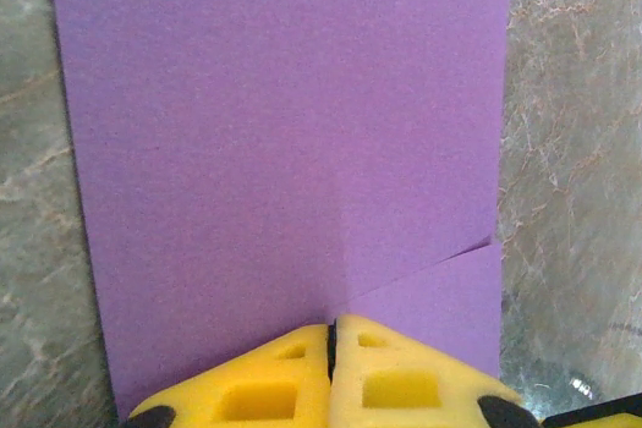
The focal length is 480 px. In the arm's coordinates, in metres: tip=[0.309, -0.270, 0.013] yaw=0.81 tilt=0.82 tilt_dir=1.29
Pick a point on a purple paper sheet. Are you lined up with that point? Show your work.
Purple paper sheet: at (284, 39)
Spot straight below the gripper: (329, 339)
Error right in the image ≈ -0.011 m
Error up in the image ≈ 0.058 m
Image right, in the arm's axes = (cos(yaw), sin(yaw)) = (cos(0.81), sin(0.81)) = (0.689, 0.724)
Image up, in the arm's axes = (-sin(yaw), cos(yaw)) = (-0.724, 0.689)
Move = error right × image right + error up × image up = -0.011 × (0.689, 0.724) + 0.058 × (-0.724, 0.689) = (-0.050, 0.032) m
Goal = tip + move = (0.309, -0.270) + (-0.050, 0.032) = (0.259, -0.238) m
Length of the move = √((-0.050)² + 0.032²) = 0.059 m
Lined up (within 0.02 m)? 0.059 ≥ 0.02, so no
